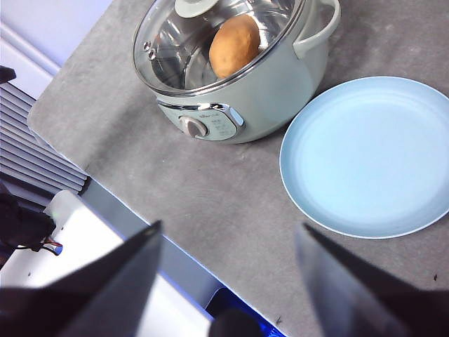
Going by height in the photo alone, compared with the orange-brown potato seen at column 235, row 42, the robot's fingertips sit lower.
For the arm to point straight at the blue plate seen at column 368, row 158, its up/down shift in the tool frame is 2 inches down.
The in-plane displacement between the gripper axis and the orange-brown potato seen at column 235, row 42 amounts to 0 inches to the right and 3 inches up.
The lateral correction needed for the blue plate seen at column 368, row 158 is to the right.
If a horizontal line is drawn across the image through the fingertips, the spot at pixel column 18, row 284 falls below it.
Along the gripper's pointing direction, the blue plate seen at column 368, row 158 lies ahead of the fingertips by 9 inches.
